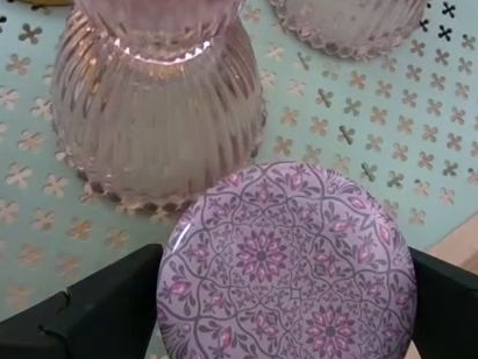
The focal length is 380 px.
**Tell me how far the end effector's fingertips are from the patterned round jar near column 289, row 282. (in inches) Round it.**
1 inch

